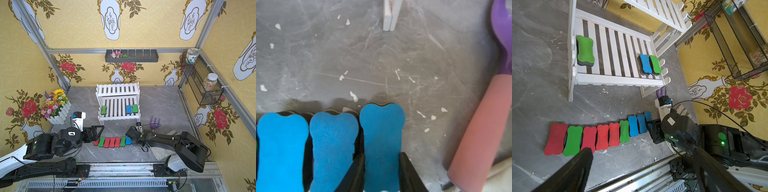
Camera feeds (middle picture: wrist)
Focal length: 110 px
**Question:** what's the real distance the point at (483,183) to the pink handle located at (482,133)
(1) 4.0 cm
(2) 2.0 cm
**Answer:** (1) 4.0 cm

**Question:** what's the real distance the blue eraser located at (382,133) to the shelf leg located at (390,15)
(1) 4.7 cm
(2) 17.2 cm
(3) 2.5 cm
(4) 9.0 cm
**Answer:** (4) 9.0 cm

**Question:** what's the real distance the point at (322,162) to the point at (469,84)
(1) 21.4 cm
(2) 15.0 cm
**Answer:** (2) 15.0 cm

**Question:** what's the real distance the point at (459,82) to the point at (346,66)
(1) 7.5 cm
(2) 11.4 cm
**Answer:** (2) 11.4 cm

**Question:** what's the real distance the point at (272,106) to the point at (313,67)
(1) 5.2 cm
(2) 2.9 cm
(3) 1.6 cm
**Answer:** (1) 5.2 cm

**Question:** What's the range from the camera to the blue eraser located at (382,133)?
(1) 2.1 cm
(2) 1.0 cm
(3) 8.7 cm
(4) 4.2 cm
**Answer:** (3) 8.7 cm

